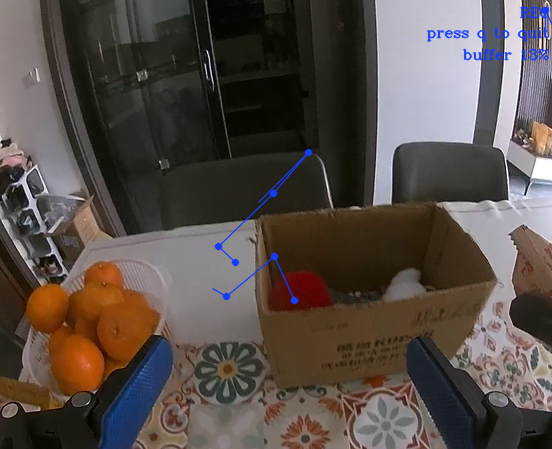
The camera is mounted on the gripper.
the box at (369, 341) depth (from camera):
25.5 cm
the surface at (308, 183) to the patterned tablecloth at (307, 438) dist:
47.7 cm
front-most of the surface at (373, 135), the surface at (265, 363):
the surface at (265, 363)
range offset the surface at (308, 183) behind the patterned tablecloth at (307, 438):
35.1 cm
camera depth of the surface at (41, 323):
31.7 cm
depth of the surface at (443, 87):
118.8 cm
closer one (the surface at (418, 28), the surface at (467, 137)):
the surface at (418, 28)
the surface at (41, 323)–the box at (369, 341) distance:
44.8 cm
